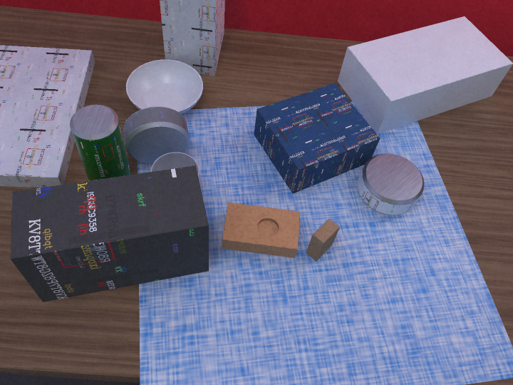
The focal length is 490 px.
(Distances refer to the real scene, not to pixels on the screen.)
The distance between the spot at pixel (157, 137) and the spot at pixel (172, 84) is 167 millimeters.
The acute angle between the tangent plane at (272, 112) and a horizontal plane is 0 deg.
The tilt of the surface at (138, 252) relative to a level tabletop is 90 deg.
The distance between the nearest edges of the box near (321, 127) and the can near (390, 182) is 9 millimeters.
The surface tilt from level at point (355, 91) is 90 deg.
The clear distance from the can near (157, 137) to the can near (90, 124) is 11 millimeters.
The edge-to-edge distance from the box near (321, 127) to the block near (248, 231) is 42 millimeters.
